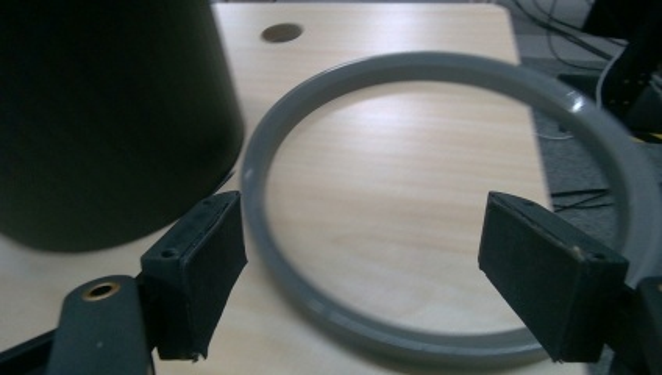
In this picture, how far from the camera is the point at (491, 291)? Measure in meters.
0.183 m
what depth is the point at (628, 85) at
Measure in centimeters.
112.2 cm
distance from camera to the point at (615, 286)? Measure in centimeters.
6.3 cm
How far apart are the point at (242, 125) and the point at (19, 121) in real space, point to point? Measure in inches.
5.6 in
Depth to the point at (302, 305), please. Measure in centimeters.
18.1 cm
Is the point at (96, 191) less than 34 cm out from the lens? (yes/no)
yes
